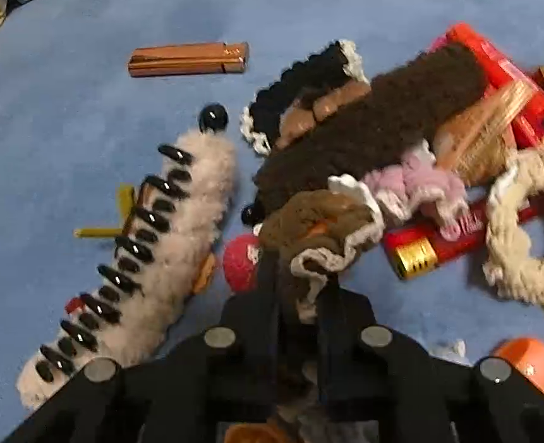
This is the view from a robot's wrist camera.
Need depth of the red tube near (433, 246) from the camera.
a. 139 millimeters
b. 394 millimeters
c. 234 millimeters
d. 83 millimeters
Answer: a.
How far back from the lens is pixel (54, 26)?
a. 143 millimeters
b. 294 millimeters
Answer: b.
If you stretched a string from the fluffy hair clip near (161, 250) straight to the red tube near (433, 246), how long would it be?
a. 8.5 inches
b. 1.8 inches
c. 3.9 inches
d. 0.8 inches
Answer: c.
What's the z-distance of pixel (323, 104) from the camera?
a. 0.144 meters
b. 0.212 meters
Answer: a.
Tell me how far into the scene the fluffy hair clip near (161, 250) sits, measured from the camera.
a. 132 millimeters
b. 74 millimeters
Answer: a.
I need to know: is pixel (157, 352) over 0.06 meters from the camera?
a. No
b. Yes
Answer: b.
